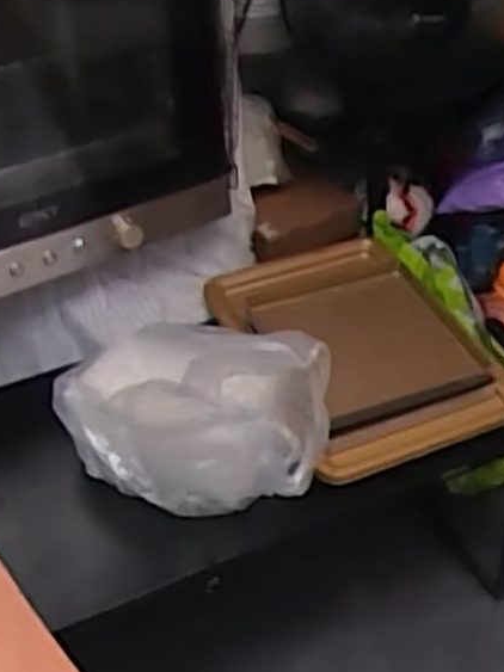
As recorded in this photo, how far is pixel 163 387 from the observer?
3.752 ft

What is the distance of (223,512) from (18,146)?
0.887 meters

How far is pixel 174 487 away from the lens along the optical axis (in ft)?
4.054

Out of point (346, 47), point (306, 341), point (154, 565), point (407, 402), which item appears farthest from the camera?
point (346, 47)

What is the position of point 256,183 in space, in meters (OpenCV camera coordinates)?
(0.009, -0.330, 2.040)

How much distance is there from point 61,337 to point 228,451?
595mm

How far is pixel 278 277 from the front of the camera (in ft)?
5.335

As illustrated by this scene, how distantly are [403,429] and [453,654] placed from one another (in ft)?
1.703

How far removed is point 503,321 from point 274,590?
2.145 feet

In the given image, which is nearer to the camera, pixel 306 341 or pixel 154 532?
pixel 306 341

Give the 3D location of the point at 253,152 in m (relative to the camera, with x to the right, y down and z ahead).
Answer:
(0.004, -0.398, 2.040)

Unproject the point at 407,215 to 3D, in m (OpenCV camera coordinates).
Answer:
(0.352, -0.273, 2.127)

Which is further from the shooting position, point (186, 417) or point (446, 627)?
point (446, 627)

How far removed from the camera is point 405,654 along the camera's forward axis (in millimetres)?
1633

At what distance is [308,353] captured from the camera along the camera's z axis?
1089 millimetres

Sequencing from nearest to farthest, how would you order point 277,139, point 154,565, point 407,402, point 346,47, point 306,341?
point 306,341 → point 154,565 → point 407,402 → point 346,47 → point 277,139

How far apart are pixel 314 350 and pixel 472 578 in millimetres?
837

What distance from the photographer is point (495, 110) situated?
2.042m

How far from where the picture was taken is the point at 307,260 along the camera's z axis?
1.654 m

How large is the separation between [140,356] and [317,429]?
0.275 m

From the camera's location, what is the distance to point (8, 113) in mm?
1754

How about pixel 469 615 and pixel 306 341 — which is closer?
pixel 306 341

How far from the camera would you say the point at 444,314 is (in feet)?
5.059
